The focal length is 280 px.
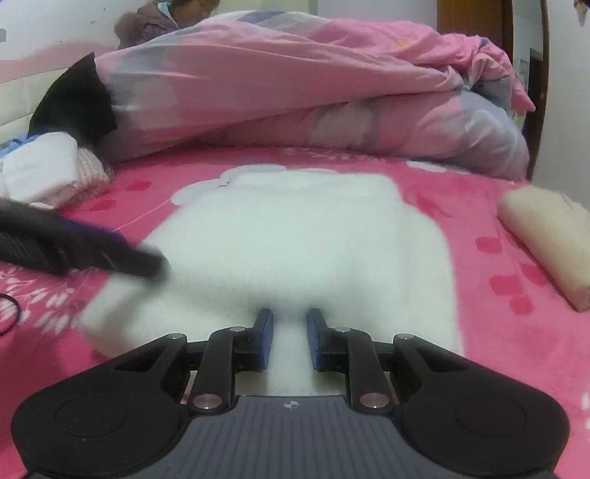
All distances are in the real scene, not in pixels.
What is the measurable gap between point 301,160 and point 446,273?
411 mm

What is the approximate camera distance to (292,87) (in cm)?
45.6

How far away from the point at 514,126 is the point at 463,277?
0.587 metres

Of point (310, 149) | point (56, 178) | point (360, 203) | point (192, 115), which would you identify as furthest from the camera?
point (310, 149)

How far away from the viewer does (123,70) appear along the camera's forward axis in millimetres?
418

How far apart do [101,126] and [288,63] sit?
15.51 inches

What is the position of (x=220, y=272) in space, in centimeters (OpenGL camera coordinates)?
(-4.1, -1.8, -15.3)

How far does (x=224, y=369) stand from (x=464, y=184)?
561 millimetres

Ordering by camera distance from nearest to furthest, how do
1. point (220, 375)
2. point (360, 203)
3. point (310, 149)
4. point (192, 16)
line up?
point (220, 375) → point (360, 203) → point (310, 149) → point (192, 16)

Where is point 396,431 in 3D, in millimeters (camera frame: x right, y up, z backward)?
(21, -38, -45)

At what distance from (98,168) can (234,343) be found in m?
0.515

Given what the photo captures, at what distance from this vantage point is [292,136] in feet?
1.879

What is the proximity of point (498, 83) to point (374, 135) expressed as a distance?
447mm

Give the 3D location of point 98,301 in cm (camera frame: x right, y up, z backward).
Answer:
(-11.4, -3.5, -13.5)

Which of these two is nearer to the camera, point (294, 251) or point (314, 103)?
point (294, 251)

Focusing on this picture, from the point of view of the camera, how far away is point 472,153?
0.538 meters

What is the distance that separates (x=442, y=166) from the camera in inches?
21.66

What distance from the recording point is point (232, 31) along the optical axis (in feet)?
1.254

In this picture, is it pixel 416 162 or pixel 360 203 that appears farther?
pixel 416 162

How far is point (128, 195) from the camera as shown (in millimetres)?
410

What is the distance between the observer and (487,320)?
19.6cm

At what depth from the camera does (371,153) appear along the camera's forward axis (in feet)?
1.888

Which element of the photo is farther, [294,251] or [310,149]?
[310,149]
